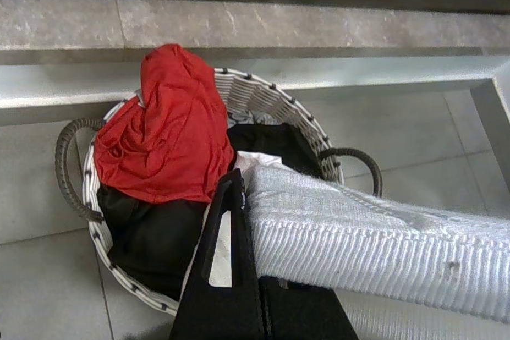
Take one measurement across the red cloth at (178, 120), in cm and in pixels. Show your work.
True size ≈ 21.2 cm
Edges: (137, 198), (208, 66)
Apparent size = sqrt((208 - 137)^2 + (198 - 66)^2) = 150 px
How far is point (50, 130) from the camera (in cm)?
73.6
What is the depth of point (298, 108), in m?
0.569
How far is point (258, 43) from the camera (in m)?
0.650
